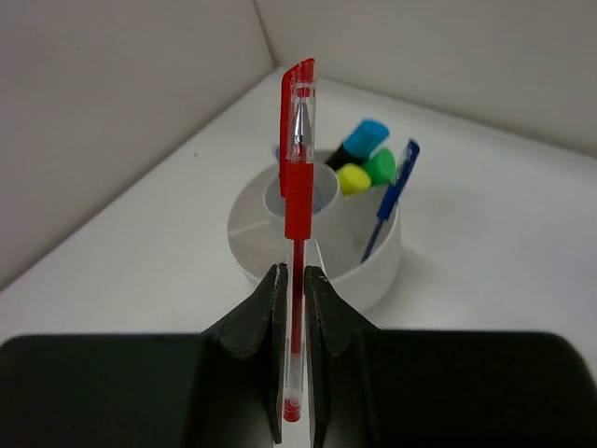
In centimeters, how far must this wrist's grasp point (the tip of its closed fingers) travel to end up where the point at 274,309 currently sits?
4.6

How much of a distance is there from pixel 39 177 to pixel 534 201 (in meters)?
0.590

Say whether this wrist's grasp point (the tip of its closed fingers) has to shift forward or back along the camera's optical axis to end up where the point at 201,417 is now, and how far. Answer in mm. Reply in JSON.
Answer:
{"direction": "back", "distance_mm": 110}

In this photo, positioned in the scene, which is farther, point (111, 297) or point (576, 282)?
point (111, 297)

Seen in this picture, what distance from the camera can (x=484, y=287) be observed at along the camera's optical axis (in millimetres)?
321

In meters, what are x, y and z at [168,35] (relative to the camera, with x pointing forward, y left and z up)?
(0.520, 0.181, 0.267)

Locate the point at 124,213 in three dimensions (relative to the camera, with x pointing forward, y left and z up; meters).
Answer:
(0.512, 0.239, 0.013)

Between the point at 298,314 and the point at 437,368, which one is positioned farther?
the point at 298,314

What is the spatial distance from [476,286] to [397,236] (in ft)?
0.310

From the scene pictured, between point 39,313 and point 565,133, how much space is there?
634 millimetres

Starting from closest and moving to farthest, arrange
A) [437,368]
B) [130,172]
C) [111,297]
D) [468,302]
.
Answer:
[437,368], [468,302], [111,297], [130,172]

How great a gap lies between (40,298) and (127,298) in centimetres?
13.2

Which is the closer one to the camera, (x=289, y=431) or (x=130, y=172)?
(x=289, y=431)

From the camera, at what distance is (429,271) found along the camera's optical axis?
344 mm

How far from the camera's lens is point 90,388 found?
3.1cm

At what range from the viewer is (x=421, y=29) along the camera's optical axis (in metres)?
0.419

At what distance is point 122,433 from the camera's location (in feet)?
0.093

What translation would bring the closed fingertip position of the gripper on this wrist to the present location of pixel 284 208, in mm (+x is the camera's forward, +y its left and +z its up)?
(138, 9, 32)

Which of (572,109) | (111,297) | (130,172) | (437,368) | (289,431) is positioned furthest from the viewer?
(130,172)

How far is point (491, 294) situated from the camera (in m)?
0.316

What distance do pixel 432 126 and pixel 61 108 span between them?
472mm

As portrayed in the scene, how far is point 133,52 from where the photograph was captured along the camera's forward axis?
19.58 inches

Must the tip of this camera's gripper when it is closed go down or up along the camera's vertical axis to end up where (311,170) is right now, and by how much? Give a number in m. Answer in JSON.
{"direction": "up", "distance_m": 0.040}

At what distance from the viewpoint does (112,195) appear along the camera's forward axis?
0.568 meters

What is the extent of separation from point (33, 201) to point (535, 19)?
2.016 ft

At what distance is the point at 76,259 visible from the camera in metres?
0.482

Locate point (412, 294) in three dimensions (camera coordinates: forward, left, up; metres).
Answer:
(0.334, -0.107, -0.066)
